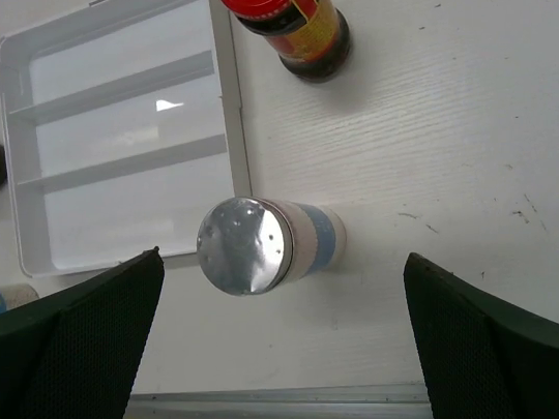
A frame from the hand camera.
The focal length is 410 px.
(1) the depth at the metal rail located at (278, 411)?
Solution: 0.380 meters.
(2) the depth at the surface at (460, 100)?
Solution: 0.329 meters.
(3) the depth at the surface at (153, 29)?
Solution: 0.436 meters.
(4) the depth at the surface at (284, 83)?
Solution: 0.387 meters.
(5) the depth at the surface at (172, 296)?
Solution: 0.424 meters.
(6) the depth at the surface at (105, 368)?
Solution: 0.109 meters.
